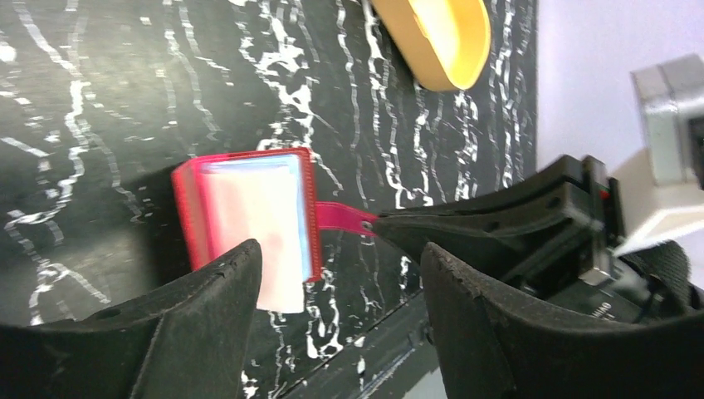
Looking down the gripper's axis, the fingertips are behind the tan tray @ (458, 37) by 31.6 centimeters.
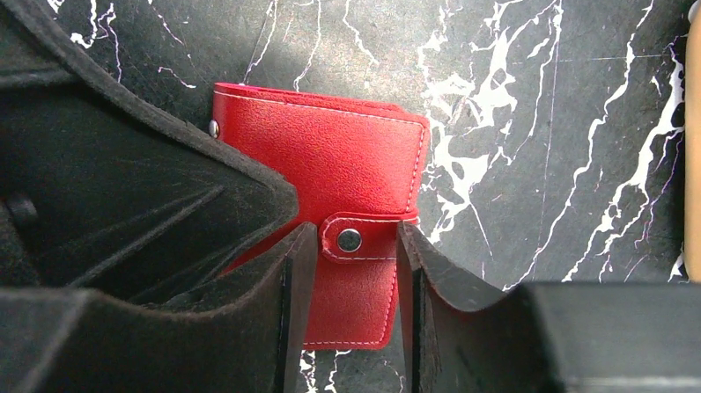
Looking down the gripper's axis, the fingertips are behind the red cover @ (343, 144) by 2.0 centimeters.
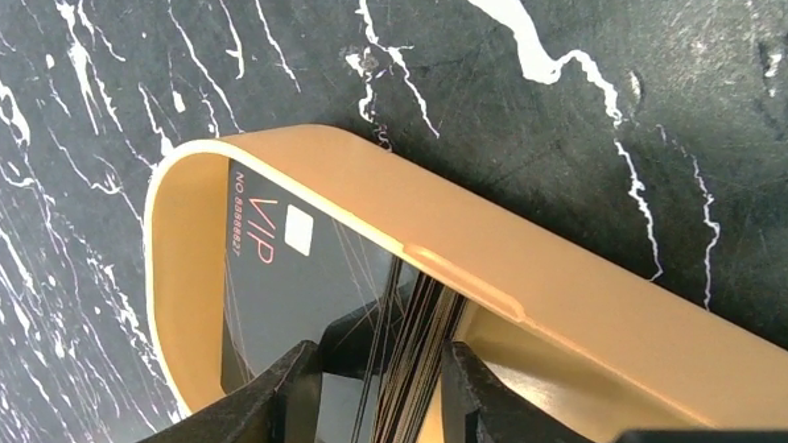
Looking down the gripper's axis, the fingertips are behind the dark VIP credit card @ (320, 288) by 0.9 centimeters.
